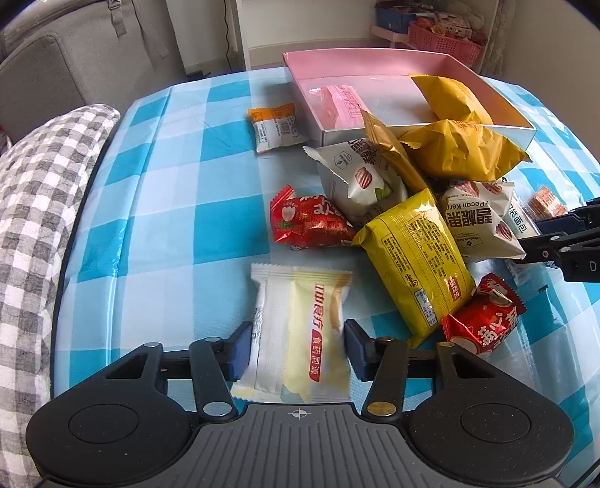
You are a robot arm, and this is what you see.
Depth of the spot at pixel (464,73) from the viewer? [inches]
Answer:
approximately 11.0 in
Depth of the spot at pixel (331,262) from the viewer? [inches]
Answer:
approximately 7.4 in
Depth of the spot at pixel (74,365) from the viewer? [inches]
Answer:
approximately 5.8 in
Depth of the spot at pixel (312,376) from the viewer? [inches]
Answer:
approximately 5.3 in
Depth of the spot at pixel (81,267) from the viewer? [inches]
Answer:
approximately 7.3 in
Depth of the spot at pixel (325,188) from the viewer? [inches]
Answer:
approximately 7.4 in
